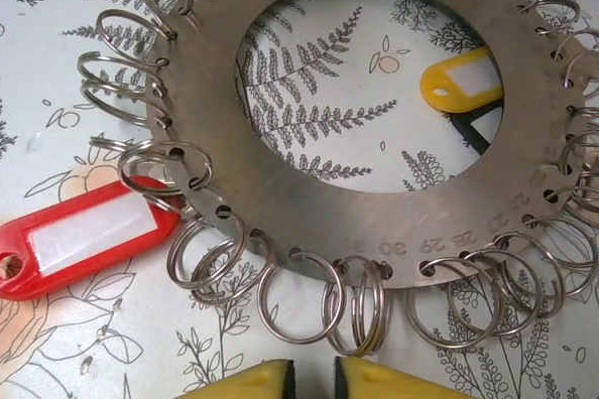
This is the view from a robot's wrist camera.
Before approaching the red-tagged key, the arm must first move 2.6 inches left and 1.0 inches up.
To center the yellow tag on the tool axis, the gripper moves 2.0 inches right and 2.4 inches up.
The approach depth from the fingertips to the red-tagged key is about 0.9 inches.
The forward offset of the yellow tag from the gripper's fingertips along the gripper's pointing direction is 2.8 inches.
